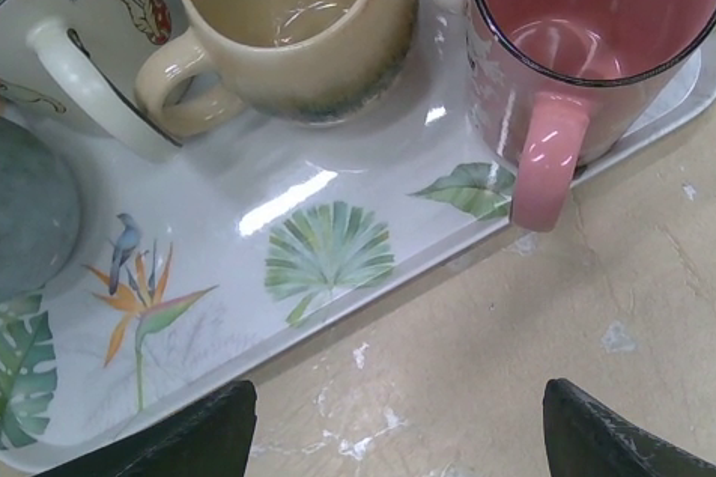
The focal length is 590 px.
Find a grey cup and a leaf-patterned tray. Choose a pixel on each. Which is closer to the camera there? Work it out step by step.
Grey cup: pixel (9, 193), depth ~ 26.2 cm
Leaf-patterned tray: pixel (220, 253), depth ~ 31.6 cm
Compare the depths: 26.2 < 31.6
Closer: grey cup
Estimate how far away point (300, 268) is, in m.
0.312
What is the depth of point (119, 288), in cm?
32.0
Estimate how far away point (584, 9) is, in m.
0.285
